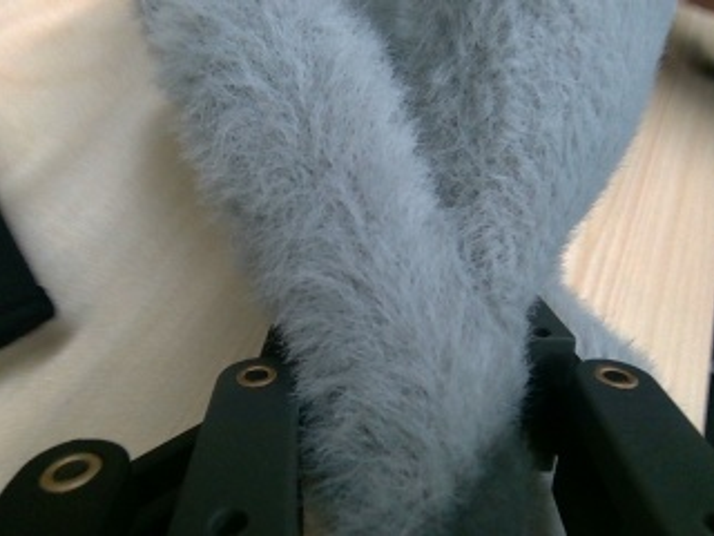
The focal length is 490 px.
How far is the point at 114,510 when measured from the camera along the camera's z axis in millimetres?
53

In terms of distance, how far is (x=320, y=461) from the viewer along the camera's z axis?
0.072 metres

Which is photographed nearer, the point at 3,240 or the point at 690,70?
the point at 3,240

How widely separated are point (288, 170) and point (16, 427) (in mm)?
84

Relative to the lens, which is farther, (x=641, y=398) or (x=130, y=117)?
(x=130, y=117)

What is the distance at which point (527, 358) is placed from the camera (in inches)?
3.11

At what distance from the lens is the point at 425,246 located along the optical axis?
0.251 ft

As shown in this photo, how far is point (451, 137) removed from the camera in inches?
3.16

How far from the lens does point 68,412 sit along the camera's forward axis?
10.9 centimetres

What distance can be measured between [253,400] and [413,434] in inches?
0.94

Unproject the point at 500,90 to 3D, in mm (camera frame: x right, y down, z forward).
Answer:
(24, -29, 79)

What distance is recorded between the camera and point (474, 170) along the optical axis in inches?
3.12

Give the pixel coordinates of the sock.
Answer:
(413, 168)

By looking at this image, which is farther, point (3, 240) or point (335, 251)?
point (3, 240)

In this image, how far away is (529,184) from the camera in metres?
0.079

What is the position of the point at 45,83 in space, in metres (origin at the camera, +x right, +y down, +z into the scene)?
(-0.085, -0.050, 0.132)

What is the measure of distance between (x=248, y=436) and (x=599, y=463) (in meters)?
0.044

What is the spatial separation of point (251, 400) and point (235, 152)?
3.8 centimetres
